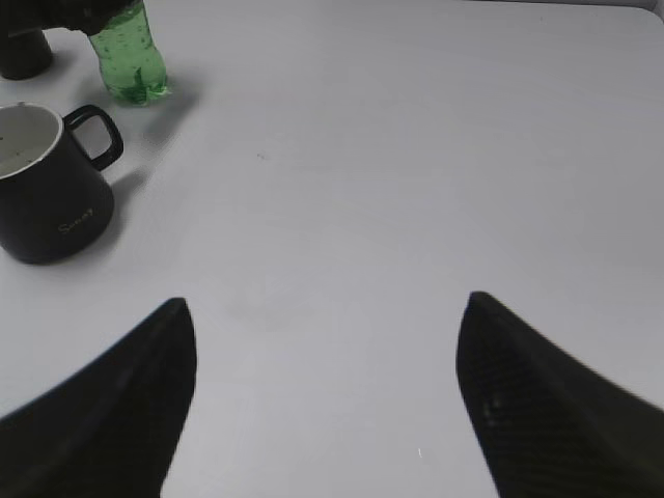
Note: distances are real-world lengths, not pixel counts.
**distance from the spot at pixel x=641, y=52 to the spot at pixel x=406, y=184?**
327 mm.

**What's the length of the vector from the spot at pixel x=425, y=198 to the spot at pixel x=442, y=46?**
231 mm.

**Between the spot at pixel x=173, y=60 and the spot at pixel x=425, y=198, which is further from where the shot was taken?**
The spot at pixel x=173, y=60.

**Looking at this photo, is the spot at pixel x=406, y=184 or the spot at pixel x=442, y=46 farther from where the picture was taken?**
The spot at pixel x=442, y=46.

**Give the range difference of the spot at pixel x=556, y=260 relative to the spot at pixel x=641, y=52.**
-163 mm.

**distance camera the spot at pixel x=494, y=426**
102 mm.

